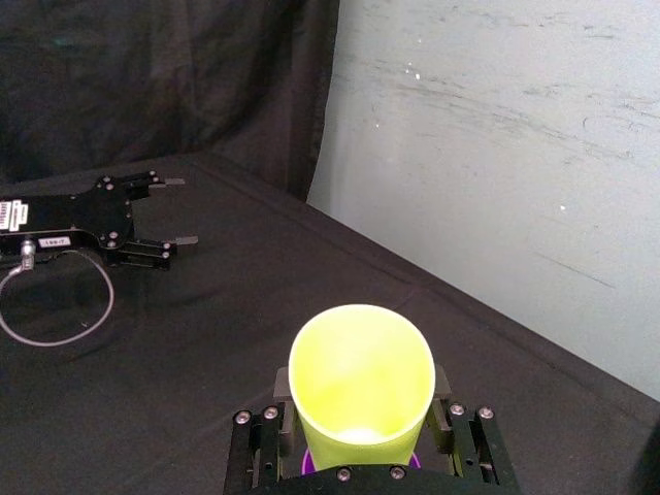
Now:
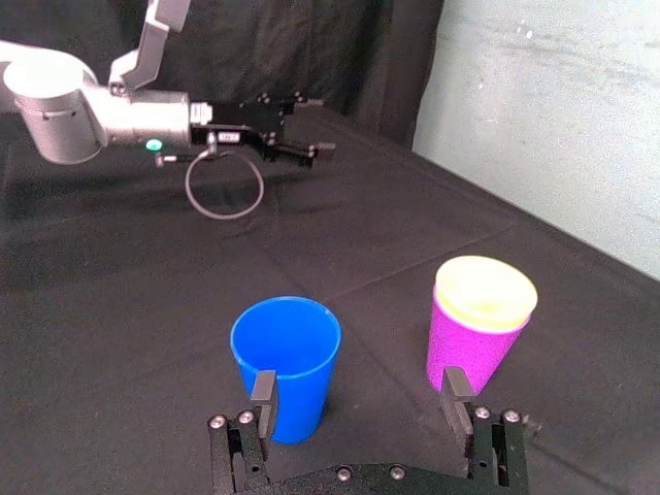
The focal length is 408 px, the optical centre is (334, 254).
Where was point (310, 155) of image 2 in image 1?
[165, 255]
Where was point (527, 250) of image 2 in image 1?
[430, 326]
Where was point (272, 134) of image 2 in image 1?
[113, 235]
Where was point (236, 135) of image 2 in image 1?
[65, 239]
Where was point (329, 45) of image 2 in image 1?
[213, 90]
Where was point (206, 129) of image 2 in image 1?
[19, 236]
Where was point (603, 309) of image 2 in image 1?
[511, 398]
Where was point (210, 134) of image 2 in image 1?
[25, 243]
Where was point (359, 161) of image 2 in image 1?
[249, 224]
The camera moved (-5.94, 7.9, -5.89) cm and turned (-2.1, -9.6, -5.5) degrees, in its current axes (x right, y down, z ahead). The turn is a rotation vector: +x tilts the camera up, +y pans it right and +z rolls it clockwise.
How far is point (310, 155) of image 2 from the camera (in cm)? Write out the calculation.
In image 1: (165, 255)
Lens distortion: small
Without the rotation = (165, 255) rotated by (2.1, 9.6, 5.5) degrees = (242, 228)
Parallax in y = 228 - 155 = 73 px
Pixels from centre = 228 - 254 = -26 px
Depth = (focal length * move down - pixels from centre * move ahead) / parallax = (408 * 7.9 - (-26) * (-5.89)) / 73 = (3223.2 - 153.14) / 73 = 3070.06 / 73 = 42.1 cm
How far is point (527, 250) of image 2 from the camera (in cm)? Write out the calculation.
In image 1: (430, 326)
Lens distortion: small
Without the rotation = (430, 326) rotated by (2.1, 9.6, 5.5) degrees = (498, 327)
Parallax in y = 327 - 250 = 77 px
Pixels from centre = 327 - 254 = 73 px
Depth = (focal length * move down - pixels from centre * move ahead) / parallax = (408 * 7.9 - 73 * (-5.89)) / 77 = (3223.2 - (-429.97)) / 77 = 3653.17 / 77 = 47.4 cm
